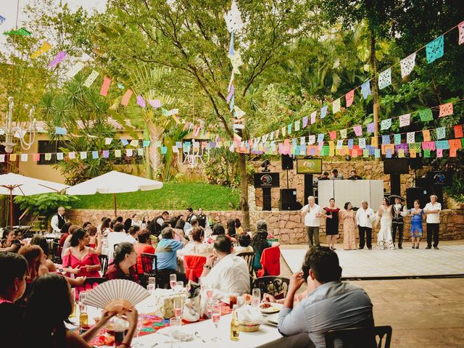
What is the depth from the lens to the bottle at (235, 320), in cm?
287.7
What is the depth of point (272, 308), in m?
3.459
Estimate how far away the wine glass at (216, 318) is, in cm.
306.1
